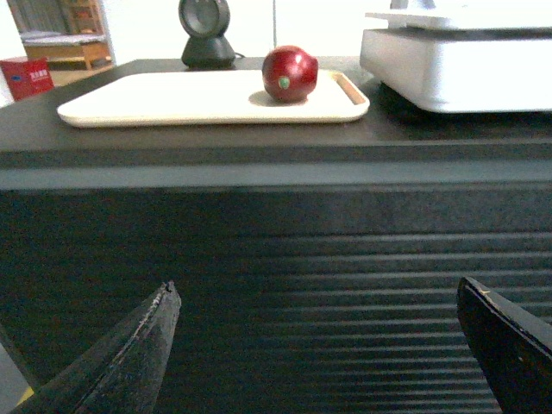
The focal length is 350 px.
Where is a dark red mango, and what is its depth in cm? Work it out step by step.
Position in the image: (289, 74)
Edges: (290, 46), (290, 103)
Size in pixels = 103 - 46 = 57 px
True size ~ 5.7 cm
Depth = focal length * true size / size in pixels = 350 * 5.7 / 57 = 35.0 cm
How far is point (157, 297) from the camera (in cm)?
8.9
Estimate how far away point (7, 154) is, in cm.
28.5
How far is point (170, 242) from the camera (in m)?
0.322
